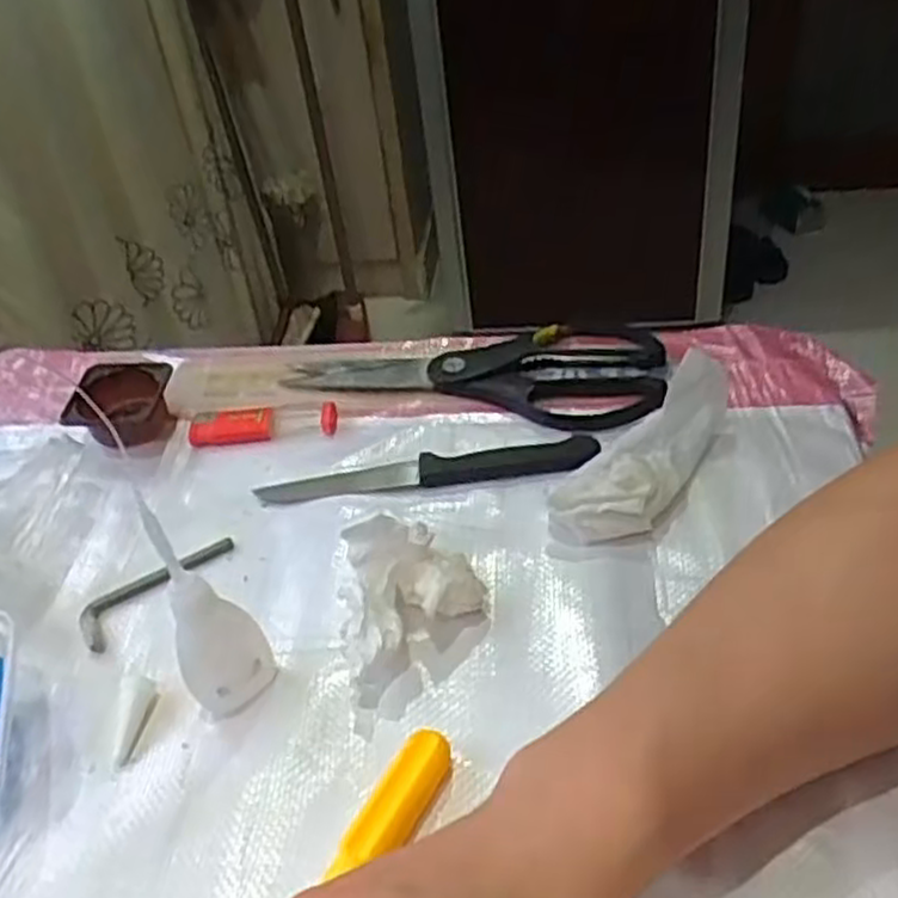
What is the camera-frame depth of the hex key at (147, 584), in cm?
44.0
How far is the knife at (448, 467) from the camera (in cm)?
47.2
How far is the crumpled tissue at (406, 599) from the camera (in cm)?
38.1
